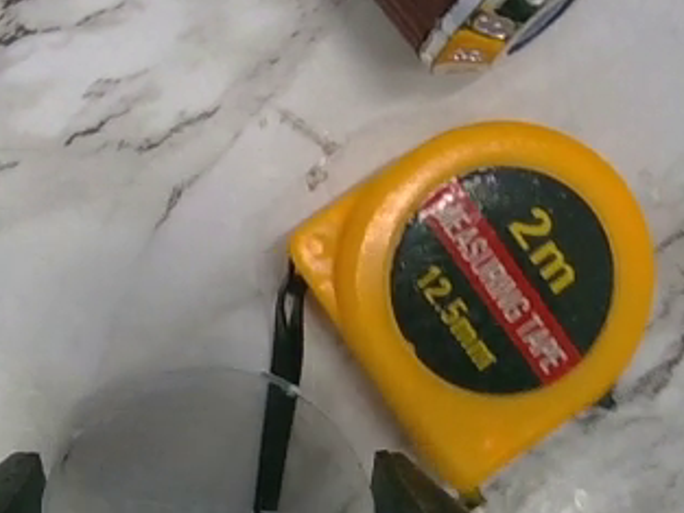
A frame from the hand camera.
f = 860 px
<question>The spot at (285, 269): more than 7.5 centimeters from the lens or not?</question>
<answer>Yep</answer>
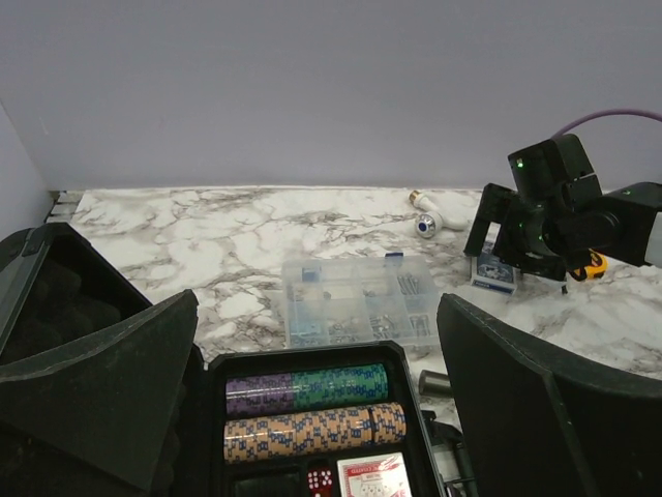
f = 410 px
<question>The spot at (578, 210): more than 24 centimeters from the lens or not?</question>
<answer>Yep</answer>
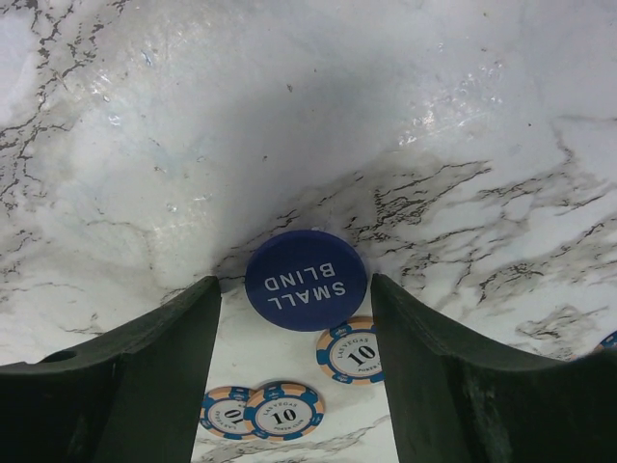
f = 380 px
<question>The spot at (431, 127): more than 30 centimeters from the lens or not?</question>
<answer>Nope</answer>
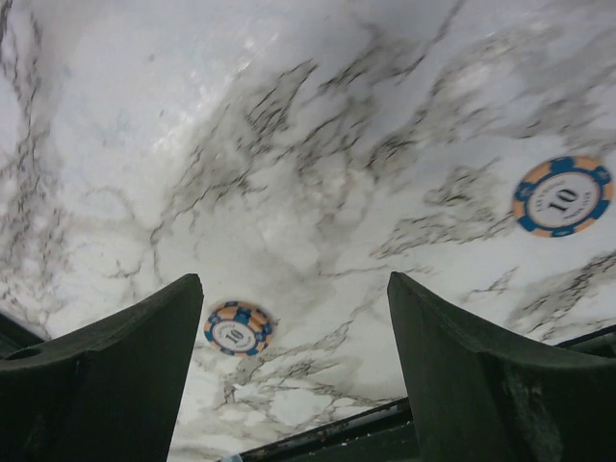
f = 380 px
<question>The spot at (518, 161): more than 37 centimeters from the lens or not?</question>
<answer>Nope</answer>
